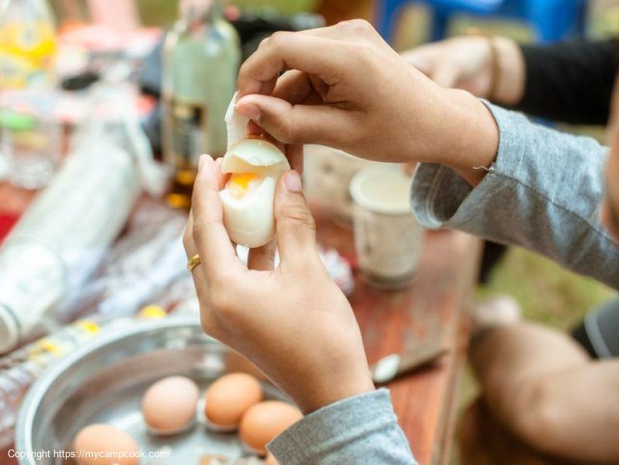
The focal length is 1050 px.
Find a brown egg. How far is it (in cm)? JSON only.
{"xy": [170, 404], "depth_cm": 67.2}
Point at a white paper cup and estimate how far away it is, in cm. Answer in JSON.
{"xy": [384, 225], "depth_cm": 79.7}
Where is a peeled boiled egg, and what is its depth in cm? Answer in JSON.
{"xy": [251, 190], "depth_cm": 60.2}
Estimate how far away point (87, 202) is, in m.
0.82
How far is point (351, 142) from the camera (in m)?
0.59
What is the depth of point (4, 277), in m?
0.72
